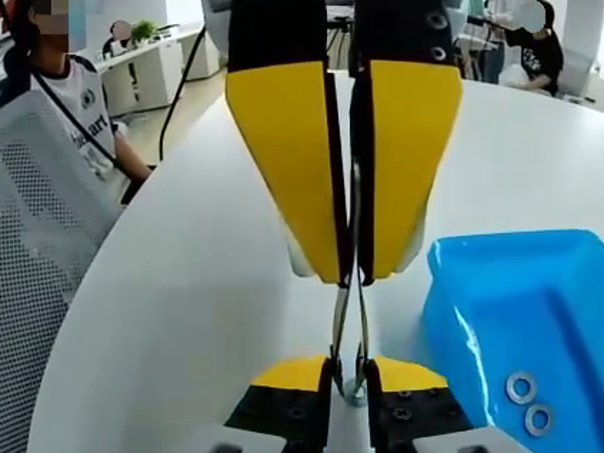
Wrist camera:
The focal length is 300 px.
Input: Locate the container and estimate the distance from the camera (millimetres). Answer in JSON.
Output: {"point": [579, 346], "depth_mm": 114}
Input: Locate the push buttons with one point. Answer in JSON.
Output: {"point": null}
